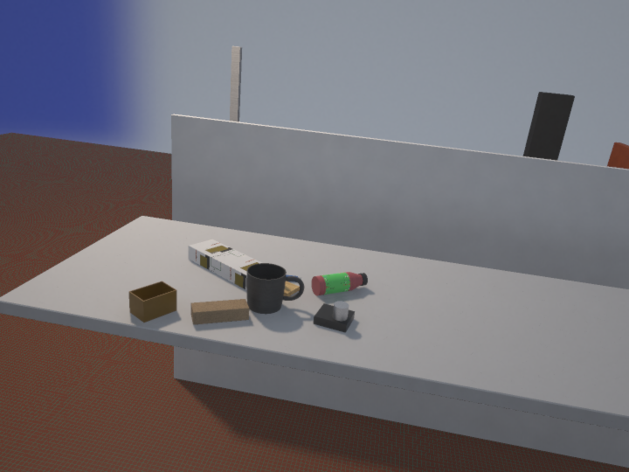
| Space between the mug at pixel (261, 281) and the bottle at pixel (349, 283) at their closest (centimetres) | 6 cm |
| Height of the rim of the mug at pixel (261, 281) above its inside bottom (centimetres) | 8 cm |
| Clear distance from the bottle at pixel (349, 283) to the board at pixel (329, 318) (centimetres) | 5 cm |
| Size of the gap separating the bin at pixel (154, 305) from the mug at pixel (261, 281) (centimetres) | 14 cm |
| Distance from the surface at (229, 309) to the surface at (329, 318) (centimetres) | 20 cm |
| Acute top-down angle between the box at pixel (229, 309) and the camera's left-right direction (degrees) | 19 degrees |
